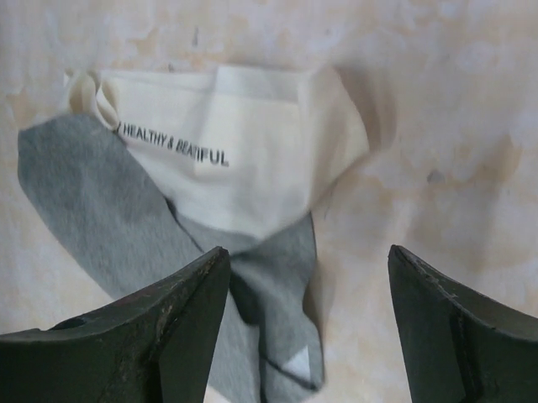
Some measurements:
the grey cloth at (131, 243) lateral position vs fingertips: Left 124 millimetres
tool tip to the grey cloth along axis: 59 millimetres
